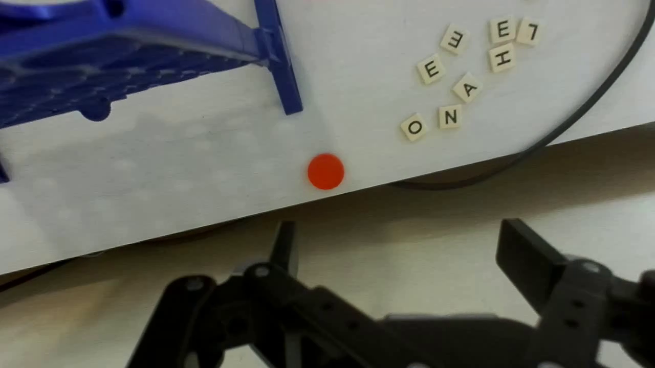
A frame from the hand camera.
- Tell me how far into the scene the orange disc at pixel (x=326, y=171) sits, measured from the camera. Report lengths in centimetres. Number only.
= 32.7
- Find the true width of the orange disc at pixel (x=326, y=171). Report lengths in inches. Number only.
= 1.2
